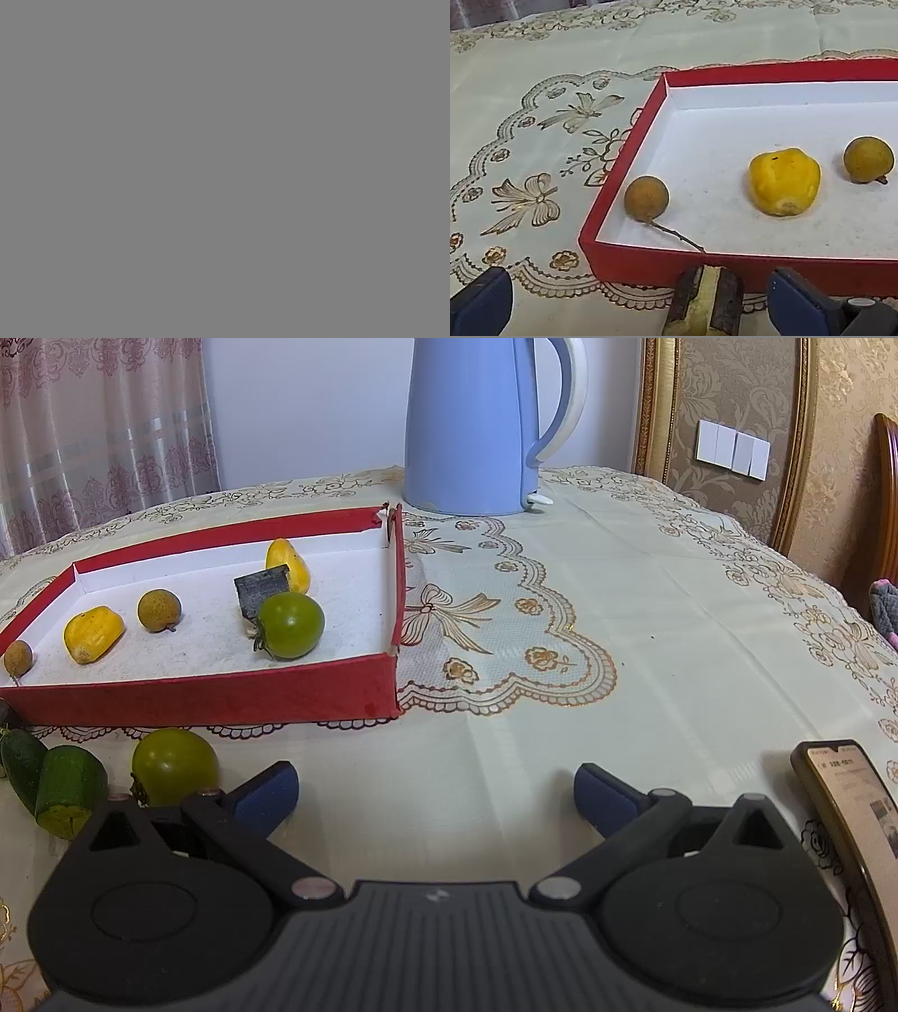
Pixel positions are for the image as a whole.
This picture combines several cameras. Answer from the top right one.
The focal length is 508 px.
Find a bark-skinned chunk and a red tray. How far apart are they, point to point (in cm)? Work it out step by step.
Bark-skinned chunk: pixel (703, 322), depth ≈ 21.0 cm
Red tray: pixel (861, 270), depth ≈ 21.5 cm
Difference in the image plane ≈ 7.7 cm
Depth difference = 21.5 - 21.0 = 0.5 cm
Straight-line distance = sqrt(difference in the image plane^2 + depth difference^2) = sqrt(7.7^2 + 0.5^2) = 7.7 cm
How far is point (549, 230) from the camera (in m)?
0.327
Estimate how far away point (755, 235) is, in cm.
28.3
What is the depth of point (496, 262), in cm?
31.4
